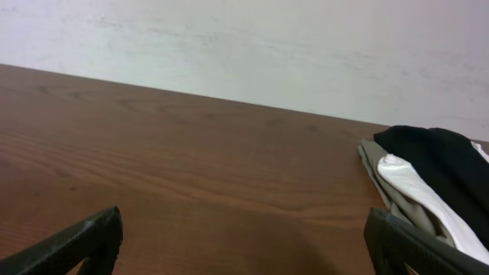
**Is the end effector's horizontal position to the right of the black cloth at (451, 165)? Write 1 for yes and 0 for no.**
0

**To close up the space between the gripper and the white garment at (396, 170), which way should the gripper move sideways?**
right

